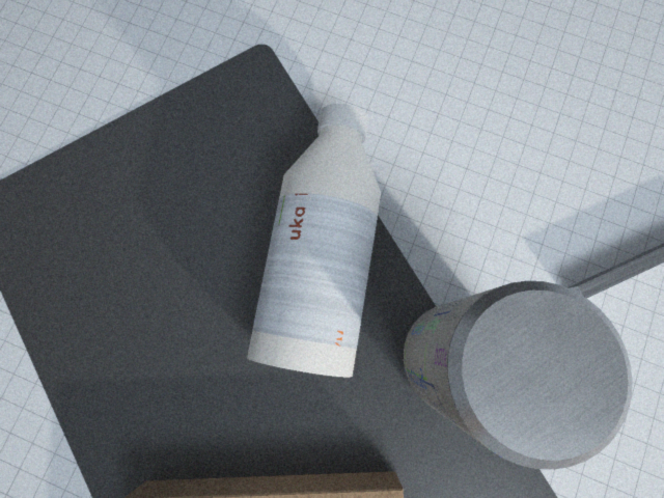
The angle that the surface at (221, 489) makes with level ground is 90 degrees.
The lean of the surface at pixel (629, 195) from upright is 90 degrees.
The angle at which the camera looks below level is 79 degrees.
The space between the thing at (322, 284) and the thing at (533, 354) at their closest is 3 cm.
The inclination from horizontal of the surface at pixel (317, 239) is 1 degree.
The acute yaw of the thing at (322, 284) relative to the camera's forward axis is 13 degrees.
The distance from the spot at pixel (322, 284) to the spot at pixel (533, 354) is 11 cm.
